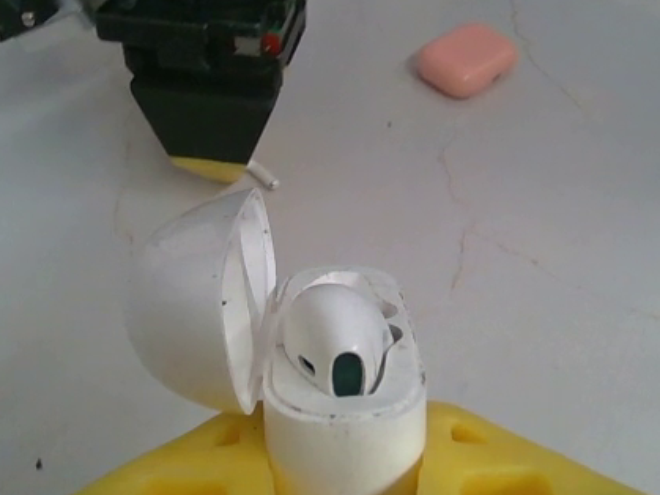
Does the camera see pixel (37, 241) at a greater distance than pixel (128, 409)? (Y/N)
Y
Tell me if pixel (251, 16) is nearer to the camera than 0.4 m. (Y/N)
Y
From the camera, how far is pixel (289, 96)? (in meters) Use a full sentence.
The depth of pixel (289, 96) is 0.354 m.
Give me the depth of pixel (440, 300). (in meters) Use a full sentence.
In this image, the depth of pixel (440, 300) is roughly 0.276 m.
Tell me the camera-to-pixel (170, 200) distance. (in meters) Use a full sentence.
Seen from the camera, pixel (170, 200) lies at a depth of 0.302 m.
